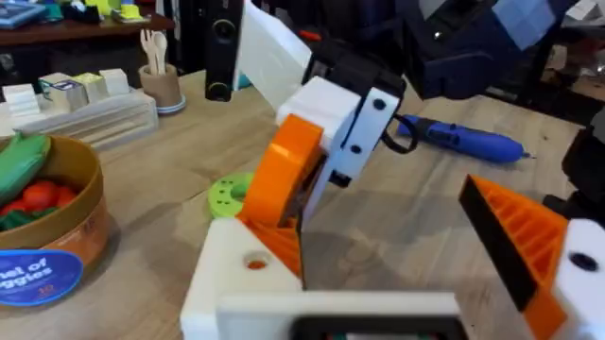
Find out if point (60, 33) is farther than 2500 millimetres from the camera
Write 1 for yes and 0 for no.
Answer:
0
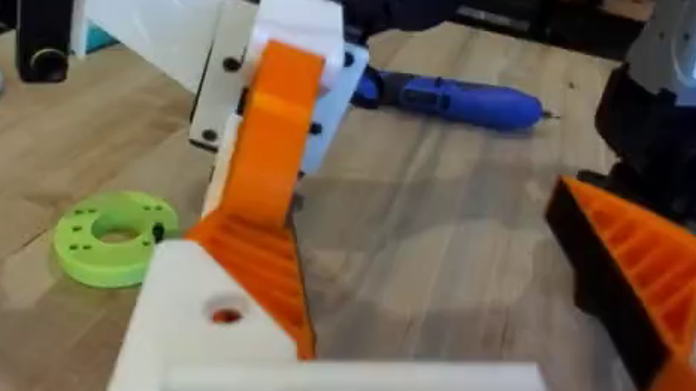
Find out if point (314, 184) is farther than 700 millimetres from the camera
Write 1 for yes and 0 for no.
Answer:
0
